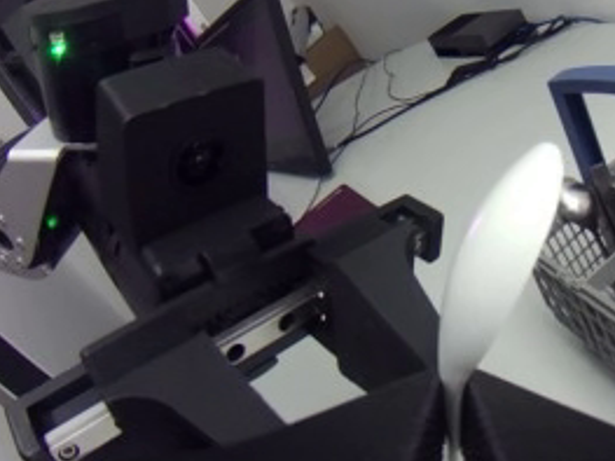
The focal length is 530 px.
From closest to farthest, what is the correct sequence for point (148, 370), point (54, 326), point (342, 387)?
1. point (148, 370)
2. point (342, 387)
3. point (54, 326)

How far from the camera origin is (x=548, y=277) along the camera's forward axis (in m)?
0.313

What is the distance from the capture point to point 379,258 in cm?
15.4

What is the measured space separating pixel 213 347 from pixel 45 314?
8.027 feet

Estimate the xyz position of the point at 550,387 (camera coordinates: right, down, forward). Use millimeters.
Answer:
(183, 123, 367)

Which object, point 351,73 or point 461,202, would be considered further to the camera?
point 351,73

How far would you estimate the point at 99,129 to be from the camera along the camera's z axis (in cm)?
14.9

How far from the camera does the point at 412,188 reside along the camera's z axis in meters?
0.759

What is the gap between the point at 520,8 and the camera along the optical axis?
103.1cm

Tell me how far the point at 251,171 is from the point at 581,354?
330 mm

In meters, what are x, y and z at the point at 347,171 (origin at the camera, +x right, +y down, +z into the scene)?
(0.071, -0.106, 0.968)

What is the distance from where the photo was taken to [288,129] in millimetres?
1045

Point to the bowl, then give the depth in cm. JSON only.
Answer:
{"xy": [501, 267], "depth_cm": 8.6}

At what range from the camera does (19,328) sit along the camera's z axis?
1955mm

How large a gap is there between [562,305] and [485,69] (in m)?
0.730

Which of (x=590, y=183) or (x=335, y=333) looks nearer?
(x=335, y=333)

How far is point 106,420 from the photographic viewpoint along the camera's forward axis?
134mm

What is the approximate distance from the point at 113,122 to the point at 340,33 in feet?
7.482
